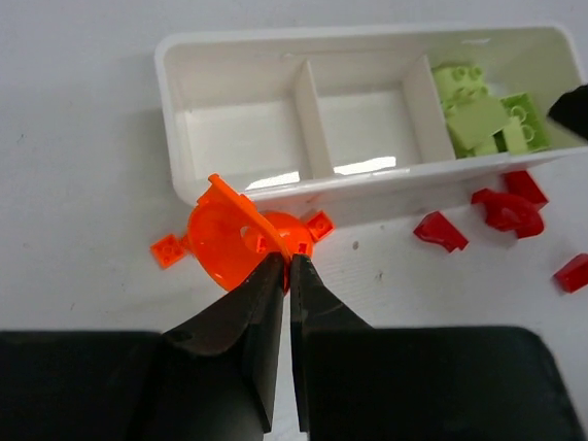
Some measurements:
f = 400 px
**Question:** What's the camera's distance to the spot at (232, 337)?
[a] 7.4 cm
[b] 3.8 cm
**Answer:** a

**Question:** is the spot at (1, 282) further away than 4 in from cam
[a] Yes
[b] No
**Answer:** a

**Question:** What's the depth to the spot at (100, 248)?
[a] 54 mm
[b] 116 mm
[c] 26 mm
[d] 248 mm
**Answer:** d

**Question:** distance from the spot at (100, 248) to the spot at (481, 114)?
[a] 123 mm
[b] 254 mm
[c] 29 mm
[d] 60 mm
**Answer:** b

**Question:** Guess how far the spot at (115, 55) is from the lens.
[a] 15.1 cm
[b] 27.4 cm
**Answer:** b

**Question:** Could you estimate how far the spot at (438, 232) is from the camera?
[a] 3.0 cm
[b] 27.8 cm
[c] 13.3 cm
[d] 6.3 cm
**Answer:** b

